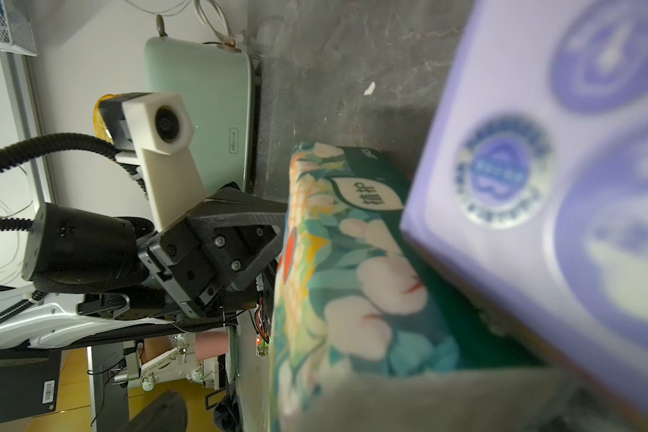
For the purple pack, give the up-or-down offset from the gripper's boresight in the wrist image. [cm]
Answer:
7.6 cm up
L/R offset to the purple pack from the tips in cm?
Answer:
3.0 cm right
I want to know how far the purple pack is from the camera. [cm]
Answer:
approximately 3.4 cm
